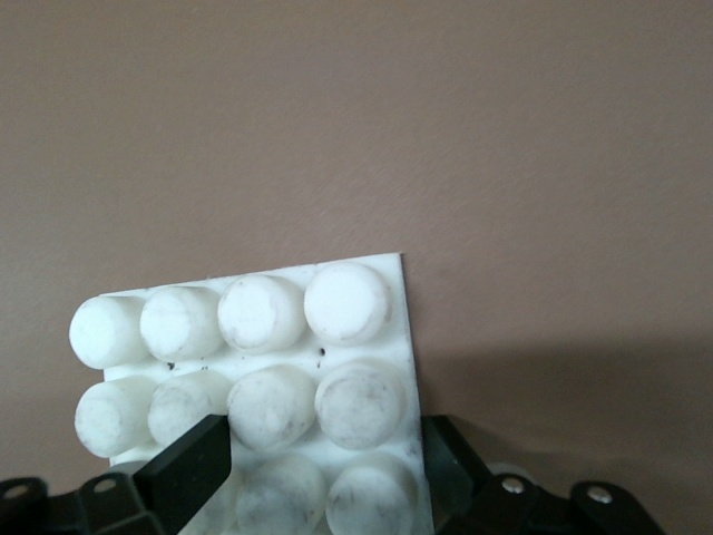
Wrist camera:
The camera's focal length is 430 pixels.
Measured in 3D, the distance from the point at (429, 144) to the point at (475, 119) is 1.8 centimeters.
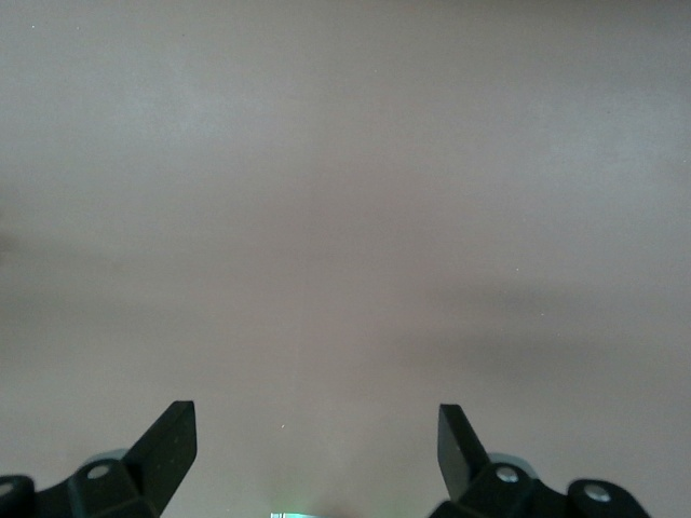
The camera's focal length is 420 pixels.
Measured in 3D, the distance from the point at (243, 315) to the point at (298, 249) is 12.9 centimeters.
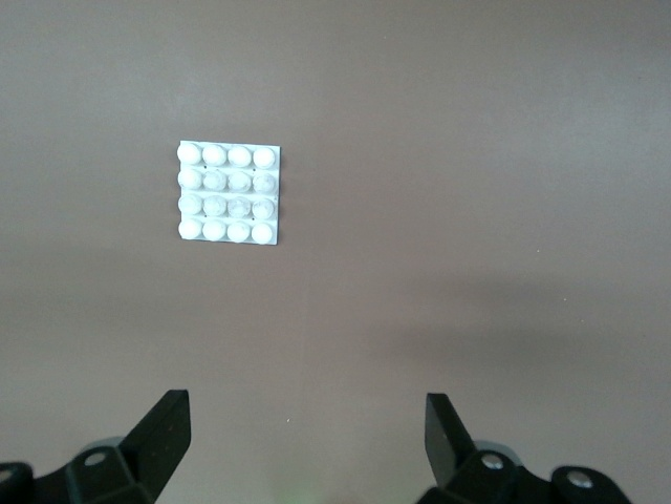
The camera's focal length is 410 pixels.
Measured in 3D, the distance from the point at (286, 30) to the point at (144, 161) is 24.7 centimeters.
